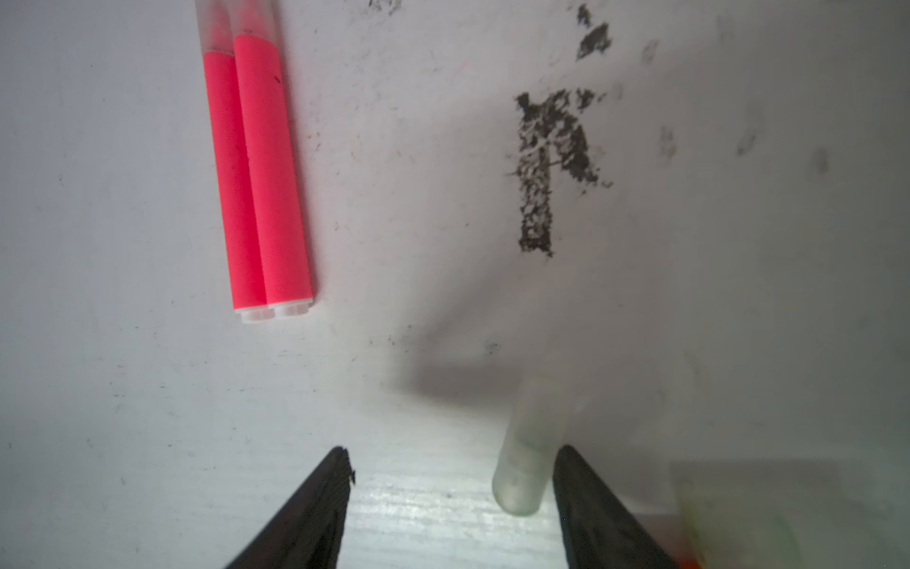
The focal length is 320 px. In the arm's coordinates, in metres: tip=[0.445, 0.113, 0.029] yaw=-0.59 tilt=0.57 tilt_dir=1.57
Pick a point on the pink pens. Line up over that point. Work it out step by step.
Pink pens: at (256, 172)
Spot straight below the gripper: (465, 436)
Error right in the image ≈ -0.072 m
Error up in the image ≈ 0.086 m
Image right, in the arm's axes = (cos(yaw), sin(yaw)) = (cos(-0.59), sin(-0.59)) = (0.831, -0.556)
Image up, in the arm's axes = (-sin(yaw), cos(yaw)) = (0.556, 0.831)
Move = error right × image right + error up × image up = -0.072 × (0.831, -0.556) + 0.086 × (0.556, 0.831) = (-0.012, 0.111) m
Goal = tip + move = (0.445, 0.113) + (-0.012, 0.111) = (0.433, 0.224) m
Distance to move = √((-0.012)² + 0.111²) = 0.112 m
Lined up already (within 0.02 m)? 0.112 ≥ 0.02, so no
